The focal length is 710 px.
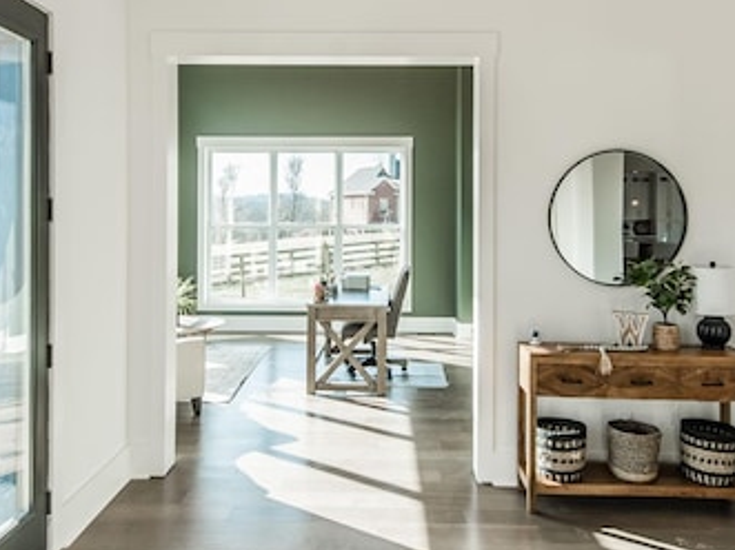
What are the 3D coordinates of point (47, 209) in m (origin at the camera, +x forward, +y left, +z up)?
(2.97, 1.34, 0.28)

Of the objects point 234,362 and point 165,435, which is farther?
point 234,362

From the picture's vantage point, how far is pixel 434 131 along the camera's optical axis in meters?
8.79

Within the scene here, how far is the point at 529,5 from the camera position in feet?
12.3

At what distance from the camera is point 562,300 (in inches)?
153

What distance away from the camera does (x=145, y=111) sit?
3.85 m

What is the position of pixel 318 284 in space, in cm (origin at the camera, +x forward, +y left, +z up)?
(620, 42, -7)

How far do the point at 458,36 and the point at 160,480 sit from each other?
2.91 meters

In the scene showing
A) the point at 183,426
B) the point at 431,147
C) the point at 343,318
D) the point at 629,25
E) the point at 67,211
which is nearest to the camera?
the point at 67,211

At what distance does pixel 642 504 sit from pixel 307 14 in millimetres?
3111

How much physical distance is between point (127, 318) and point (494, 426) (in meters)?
2.09

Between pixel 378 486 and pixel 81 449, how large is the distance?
1515 millimetres

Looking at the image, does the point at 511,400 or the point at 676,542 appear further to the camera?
the point at 511,400

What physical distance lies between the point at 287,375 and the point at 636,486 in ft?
11.7

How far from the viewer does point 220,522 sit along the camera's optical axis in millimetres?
3439

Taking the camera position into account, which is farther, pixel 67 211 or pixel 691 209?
pixel 691 209

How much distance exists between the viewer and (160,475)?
13.1 feet

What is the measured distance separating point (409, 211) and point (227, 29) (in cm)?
528

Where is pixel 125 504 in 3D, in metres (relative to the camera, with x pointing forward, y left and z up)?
(3.65, 1.21, -1.14)

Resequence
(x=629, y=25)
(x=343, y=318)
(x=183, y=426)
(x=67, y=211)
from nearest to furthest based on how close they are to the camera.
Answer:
(x=67, y=211), (x=629, y=25), (x=183, y=426), (x=343, y=318)

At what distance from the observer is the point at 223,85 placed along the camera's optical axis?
8.70 metres

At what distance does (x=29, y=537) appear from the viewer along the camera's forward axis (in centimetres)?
294

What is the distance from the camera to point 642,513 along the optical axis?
11.9ft
